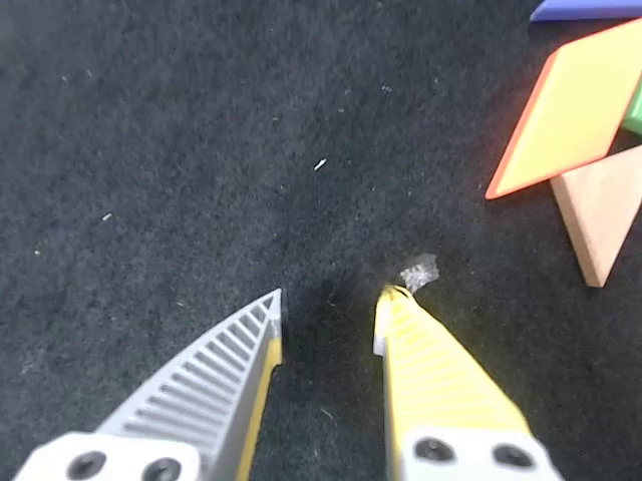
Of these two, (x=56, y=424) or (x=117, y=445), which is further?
(x=56, y=424)

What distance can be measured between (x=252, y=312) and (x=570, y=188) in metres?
0.097

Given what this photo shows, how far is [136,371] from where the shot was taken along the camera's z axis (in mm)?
142

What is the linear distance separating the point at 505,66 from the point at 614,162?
43mm

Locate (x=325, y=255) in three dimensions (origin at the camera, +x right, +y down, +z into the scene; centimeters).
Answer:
(0.5, 0.6, 14.2)

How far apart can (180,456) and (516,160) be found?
11.5 centimetres

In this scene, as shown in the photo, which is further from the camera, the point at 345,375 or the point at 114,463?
the point at 345,375

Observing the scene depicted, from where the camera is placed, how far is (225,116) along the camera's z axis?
0.475ft

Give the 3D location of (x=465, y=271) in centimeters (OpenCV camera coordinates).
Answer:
(4.8, 1.1, 14.0)

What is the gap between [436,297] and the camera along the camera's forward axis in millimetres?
140

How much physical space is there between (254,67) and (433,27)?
5.8 centimetres

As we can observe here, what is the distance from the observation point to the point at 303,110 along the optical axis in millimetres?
144

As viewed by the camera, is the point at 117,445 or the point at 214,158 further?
the point at 214,158

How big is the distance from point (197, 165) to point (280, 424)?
84mm

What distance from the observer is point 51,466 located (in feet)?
0.226

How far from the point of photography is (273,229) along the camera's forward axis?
0.142 meters

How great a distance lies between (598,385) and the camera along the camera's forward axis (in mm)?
138

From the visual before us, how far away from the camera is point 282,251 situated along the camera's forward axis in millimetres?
142

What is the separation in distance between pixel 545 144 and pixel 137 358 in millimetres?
137

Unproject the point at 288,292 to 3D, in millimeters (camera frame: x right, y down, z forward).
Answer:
(-7, 18, 142)

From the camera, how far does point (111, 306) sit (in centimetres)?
14.3
